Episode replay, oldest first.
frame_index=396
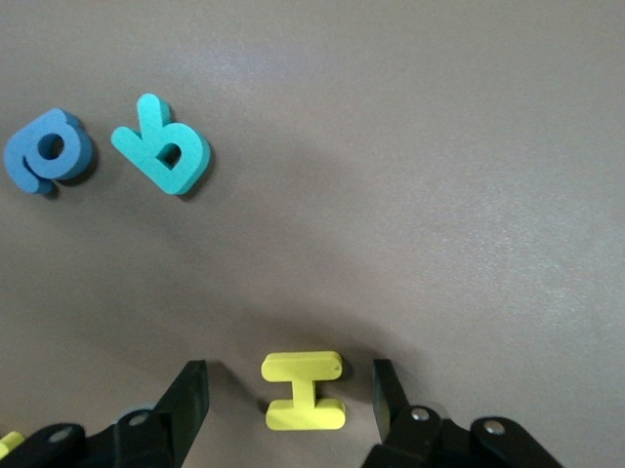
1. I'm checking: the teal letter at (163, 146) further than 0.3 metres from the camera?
No
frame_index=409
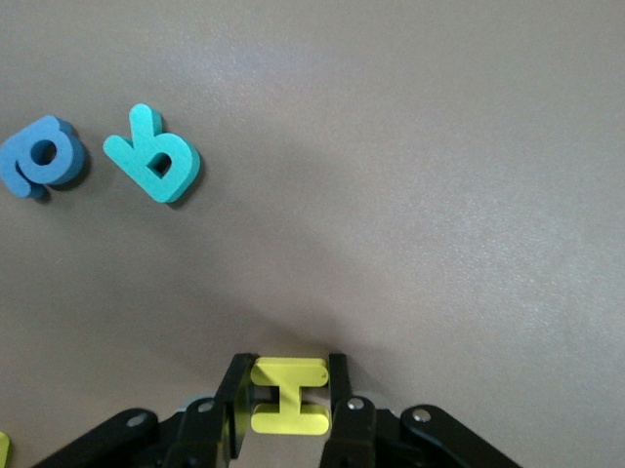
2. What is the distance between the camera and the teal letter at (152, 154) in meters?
About 0.146 metres
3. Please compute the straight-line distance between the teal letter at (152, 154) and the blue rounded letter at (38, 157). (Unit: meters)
About 0.051 metres
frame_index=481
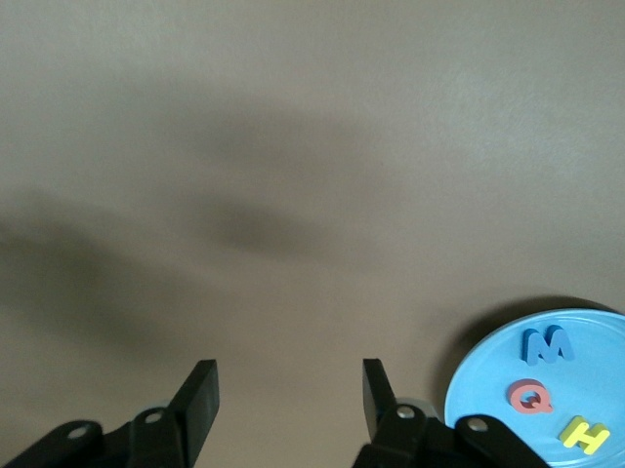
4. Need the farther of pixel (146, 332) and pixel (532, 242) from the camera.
Pixel (146, 332)
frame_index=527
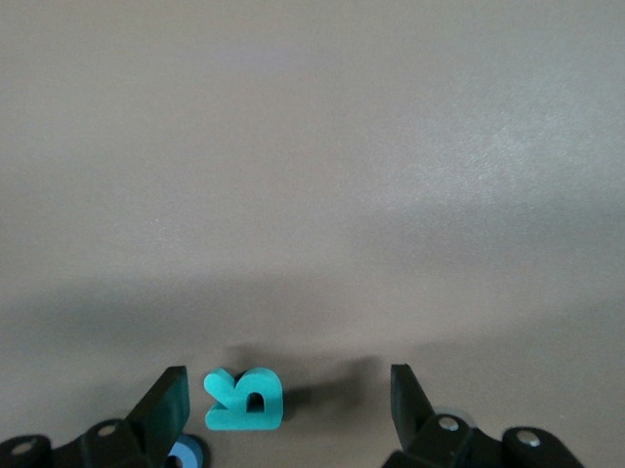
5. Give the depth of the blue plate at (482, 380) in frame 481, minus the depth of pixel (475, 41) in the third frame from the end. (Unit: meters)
0.193 metres
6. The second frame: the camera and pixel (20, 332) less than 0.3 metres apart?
Yes
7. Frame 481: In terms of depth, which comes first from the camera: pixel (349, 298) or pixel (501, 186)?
Pixel (501, 186)
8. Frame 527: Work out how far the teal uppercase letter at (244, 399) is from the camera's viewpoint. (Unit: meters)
About 0.166 metres
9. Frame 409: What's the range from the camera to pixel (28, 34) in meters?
About 0.155 metres
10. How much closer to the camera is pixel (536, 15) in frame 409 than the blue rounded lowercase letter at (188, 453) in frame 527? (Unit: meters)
0.025 metres
